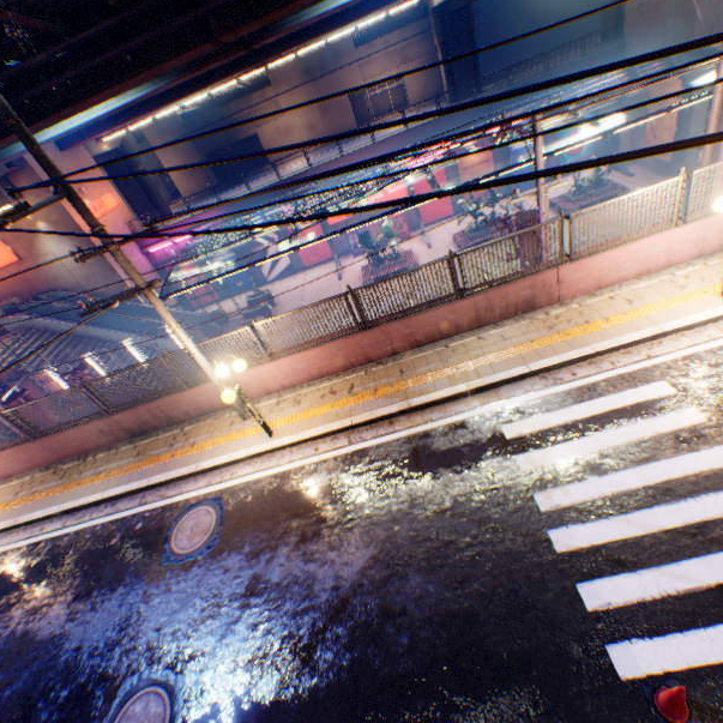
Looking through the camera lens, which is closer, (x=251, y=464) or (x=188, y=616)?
(x=188, y=616)

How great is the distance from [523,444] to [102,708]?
8.41 metres

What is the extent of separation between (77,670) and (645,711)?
885 centimetres

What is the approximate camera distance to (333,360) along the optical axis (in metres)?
10.2

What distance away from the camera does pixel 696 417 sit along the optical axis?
6524mm

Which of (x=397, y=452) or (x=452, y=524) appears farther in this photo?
(x=397, y=452)

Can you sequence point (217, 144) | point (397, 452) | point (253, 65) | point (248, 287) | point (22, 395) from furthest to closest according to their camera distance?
point (217, 144) > point (248, 287) > point (253, 65) > point (22, 395) > point (397, 452)

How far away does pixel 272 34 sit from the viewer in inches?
576

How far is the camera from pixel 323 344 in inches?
387

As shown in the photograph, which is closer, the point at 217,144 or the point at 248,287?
the point at 248,287

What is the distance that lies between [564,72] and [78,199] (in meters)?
31.3

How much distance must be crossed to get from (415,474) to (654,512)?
151 inches

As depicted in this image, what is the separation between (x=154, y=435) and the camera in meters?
11.3

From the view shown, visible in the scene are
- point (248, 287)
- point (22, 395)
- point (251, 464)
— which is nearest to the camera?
point (251, 464)

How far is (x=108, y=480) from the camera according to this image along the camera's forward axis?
413 inches

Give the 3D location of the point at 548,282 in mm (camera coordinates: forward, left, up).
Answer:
(9208, -4546, 1921)

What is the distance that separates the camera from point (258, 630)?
253 inches

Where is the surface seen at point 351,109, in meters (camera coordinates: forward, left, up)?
(43.70, 1.05, 28.83)

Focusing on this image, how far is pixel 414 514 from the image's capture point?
6983 mm

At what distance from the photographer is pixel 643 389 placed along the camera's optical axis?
727 centimetres

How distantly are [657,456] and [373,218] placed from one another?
1443cm

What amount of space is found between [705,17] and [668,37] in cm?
266

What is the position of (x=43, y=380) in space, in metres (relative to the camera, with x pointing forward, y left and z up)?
(22.98, 18.71, -1.12)
